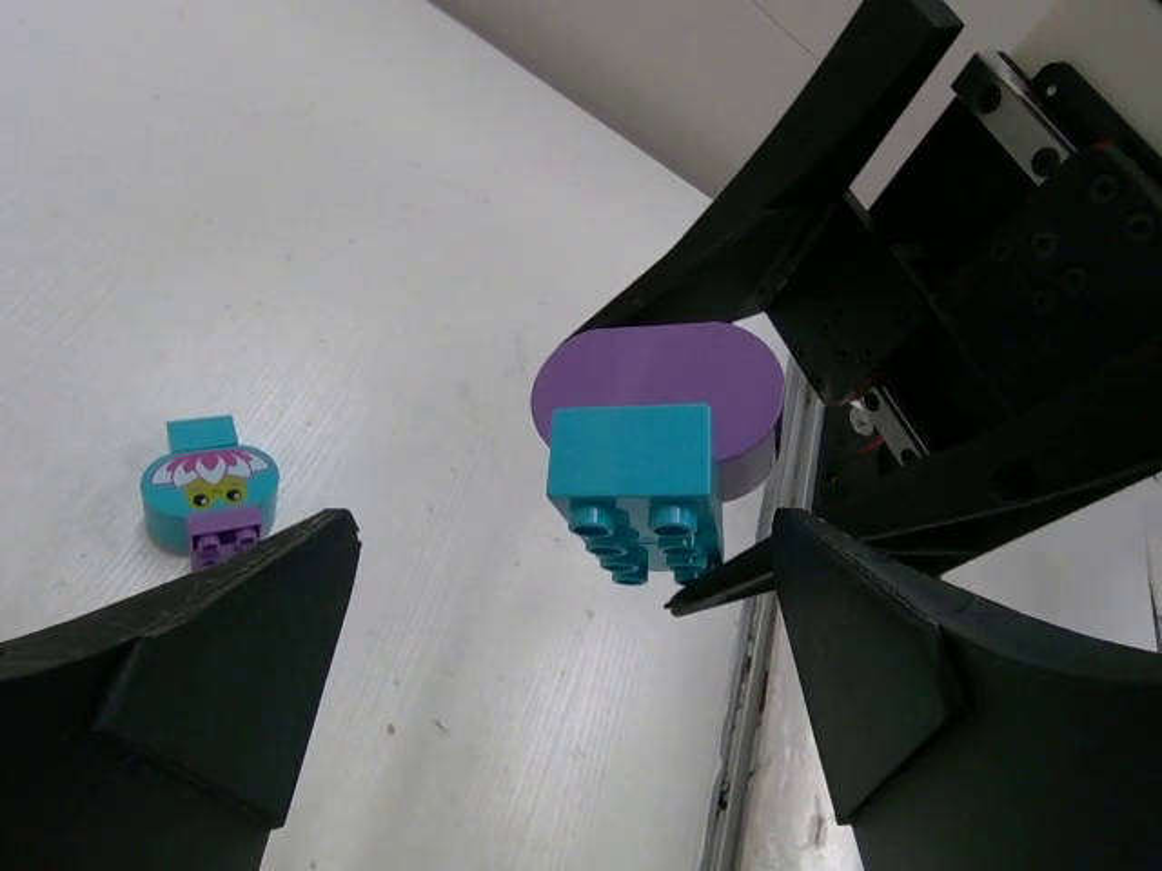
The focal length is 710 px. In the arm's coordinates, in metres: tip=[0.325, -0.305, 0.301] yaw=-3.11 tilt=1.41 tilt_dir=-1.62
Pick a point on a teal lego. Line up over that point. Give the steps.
Teal lego: pixel (630, 467)
Where the gripper would land: (558, 523)
Offset right in the image ≈ 0.005 m
Offset up in the image ≈ 0.005 m
Image right, in the arm's axes = (cos(yaw), sin(yaw)) = (cos(-3.11), sin(-3.11)) = (-1.000, -0.032)
Image up, in the arm's axes = (-sin(yaw), cos(yaw)) = (0.032, -1.000)
Move = offset right × image right + offset up × image up = 0.005 × (-1.000, -0.032) + 0.005 × (0.032, -1.000) = (-0.005, -0.005) m
Target = tip + move = (0.325, -0.305) + (-0.005, -0.005) = (0.320, -0.310) m
Length of the move = √((-0.005)² + (-0.005)²) = 0.007 m
Already lined up (within 0.02 m)? 0.007 < 0.02, so yes
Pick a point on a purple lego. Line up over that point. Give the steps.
Purple lego: pixel (716, 363)
Where the gripper would land: (558, 523)
Offset right in the image ≈ 0.036 m
Offset up in the image ≈ 0.045 m
Image right, in the arm's axes = (cos(yaw), sin(yaw)) = (cos(-3.11), sin(-3.11)) = (-1.000, -0.032)
Image up, in the arm's axes = (-sin(yaw), cos(yaw)) = (0.032, -1.000)
Move = offset right × image right + offset up × image up = 0.036 × (-1.000, -0.032) + 0.045 × (0.032, -1.000) = (-0.035, -0.046) m
Target = tip + move = (0.325, -0.305) + (-0.035, -0.046) = (0.290, -0.351) m
Length of the move = √((-0.035)² + (-0.046)²) = 0.058 m
Already lined up (within 0.02 m)? 0.058 ≥ 0.02, so no
